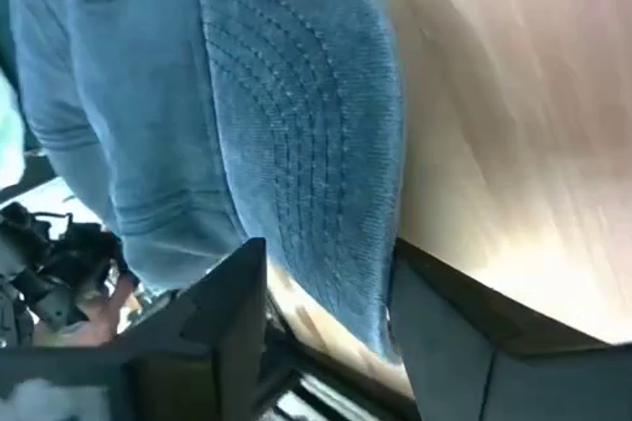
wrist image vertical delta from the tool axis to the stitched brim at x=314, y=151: up by 0.026 metres
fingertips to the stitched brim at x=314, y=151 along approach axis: 0.013 metres
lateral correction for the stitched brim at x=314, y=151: left by 0.004 metres
